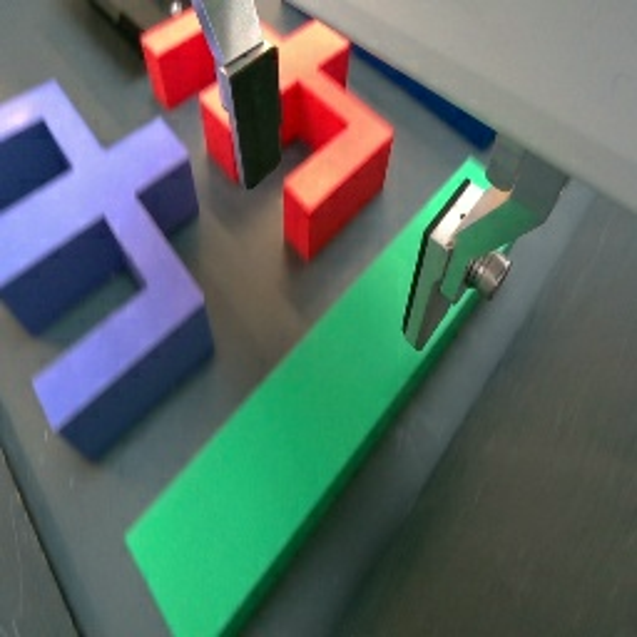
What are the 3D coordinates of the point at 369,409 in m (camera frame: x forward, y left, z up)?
(0.142, -0.021, -0.025)

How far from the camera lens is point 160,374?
170mm

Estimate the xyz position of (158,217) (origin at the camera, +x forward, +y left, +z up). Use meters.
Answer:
(0.208, 0.082, 0.041)

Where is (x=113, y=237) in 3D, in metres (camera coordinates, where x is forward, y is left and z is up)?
(0.194, 0.099, 0.030)

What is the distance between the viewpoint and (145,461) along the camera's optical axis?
167mm

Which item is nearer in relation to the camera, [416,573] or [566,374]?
[416,573]

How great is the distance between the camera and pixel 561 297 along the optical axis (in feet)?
0.616

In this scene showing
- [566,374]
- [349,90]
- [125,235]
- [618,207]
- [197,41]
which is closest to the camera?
[566,374]

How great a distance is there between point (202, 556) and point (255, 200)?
0.156 metres

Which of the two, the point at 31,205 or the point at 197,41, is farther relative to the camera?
the point at 197,41

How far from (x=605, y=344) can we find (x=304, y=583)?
0.139m

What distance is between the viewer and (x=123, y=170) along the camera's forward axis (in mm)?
196

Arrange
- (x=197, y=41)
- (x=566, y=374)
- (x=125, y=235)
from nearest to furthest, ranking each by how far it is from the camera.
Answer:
(x=566, y=374) → (x=125, y=235) → (x=197, y=41)

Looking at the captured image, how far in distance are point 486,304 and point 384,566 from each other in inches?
4.65

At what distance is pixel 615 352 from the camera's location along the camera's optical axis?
0.487ft

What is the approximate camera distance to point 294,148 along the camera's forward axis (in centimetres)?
25.3

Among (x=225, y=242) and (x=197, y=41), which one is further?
(x=197, y=41)

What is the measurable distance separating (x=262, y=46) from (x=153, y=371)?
0.351 ft

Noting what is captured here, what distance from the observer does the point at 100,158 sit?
0.199 m

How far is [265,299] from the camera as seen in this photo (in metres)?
0.203

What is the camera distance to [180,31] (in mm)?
249

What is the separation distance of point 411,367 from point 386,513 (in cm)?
5.0

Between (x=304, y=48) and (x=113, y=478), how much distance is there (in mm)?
214
